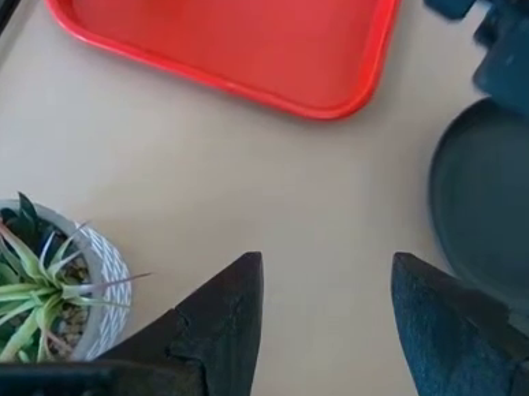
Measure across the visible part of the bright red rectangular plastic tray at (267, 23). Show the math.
Real size ≈ 32.9 cm
Edges: (71, 31), (390, 31)
Size in the image = 390 - 71 = 319 px
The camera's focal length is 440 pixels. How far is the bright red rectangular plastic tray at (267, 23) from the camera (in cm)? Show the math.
Depth = focal length * real size / size in the image = 440 * 32.9 / 319 = 45.4 cm
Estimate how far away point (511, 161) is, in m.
0.487
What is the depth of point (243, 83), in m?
0.466
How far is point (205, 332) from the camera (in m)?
0.066
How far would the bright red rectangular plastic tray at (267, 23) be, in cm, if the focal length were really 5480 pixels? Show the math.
Depth = focal length * real size / size in the image = 5480 * 32.9 / 319 = 565.2 cm
